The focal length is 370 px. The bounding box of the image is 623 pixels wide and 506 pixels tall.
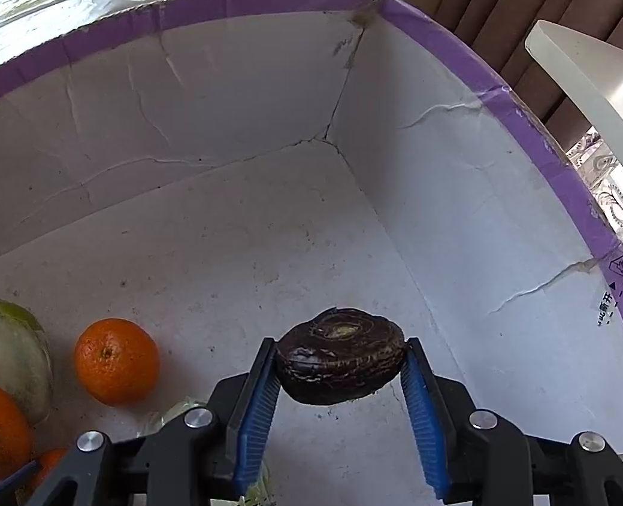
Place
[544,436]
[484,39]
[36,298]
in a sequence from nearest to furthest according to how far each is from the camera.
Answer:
[544,436] → [36,298] → [484,39]

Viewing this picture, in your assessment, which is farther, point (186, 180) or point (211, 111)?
point (186, 180)

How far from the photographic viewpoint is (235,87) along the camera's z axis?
0.17m

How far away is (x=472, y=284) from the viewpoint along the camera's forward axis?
0.573ft

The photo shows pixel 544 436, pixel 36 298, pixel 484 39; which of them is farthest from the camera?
pixel 484 39

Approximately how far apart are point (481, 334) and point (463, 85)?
0.410 ft

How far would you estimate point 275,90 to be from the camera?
0.18m

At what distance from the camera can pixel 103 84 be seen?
5.12 inches

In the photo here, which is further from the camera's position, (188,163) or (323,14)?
(188,163)

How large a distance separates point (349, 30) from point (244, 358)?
171 millimetres

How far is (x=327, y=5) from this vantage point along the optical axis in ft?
0.46

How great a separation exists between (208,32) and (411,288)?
0.560 ft

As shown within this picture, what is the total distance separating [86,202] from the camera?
18.5 centimetres

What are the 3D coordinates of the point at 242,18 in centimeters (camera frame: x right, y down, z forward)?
(-3.2, -10.0, 13.4)

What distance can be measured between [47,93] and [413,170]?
0.18 m

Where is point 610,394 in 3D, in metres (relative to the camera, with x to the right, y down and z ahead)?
(0.121, 0.058, 0.106)

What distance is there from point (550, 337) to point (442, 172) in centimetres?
9.4

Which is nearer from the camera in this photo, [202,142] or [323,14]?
[323,14]

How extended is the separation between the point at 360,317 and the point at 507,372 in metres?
0.10

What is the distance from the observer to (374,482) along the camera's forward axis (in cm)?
15.8

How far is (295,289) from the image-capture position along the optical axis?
0.20 metres

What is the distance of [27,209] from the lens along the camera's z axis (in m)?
0.16

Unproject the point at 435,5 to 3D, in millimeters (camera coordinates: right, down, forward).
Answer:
(231, -488, 575)
